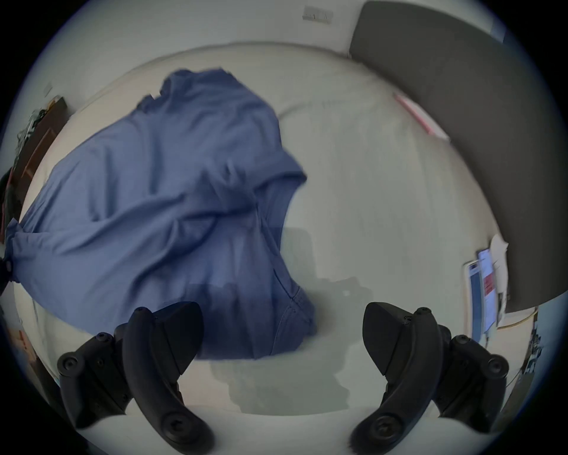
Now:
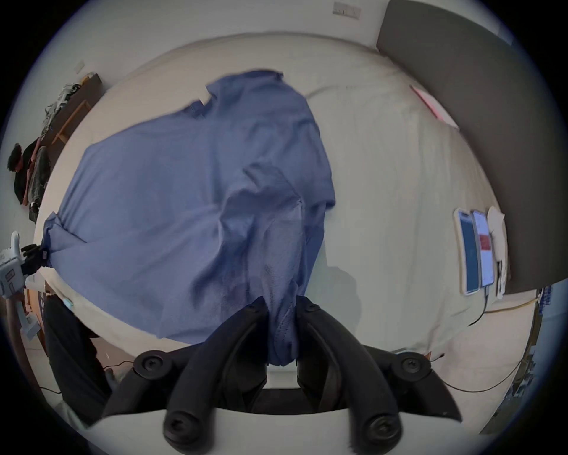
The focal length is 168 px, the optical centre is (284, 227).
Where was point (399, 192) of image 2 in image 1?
[404, 279]
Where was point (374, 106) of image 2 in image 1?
[361, 128]
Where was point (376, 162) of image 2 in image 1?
[374, 237]
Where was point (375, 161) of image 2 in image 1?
[373, 235]
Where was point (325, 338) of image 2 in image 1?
on the gripper
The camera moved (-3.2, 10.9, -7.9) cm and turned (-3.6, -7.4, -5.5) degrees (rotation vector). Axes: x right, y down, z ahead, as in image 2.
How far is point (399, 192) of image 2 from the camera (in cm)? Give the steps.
Match in image 1: (404, 279)
Lens distortion: too large to triangulate
Depth by eye ≈ 20.4 cm
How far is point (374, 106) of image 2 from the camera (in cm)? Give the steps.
Match in image 1: (361, 128)
Lens distortion: too large to triangulate
Depth by eye ≈ 27.0 cm
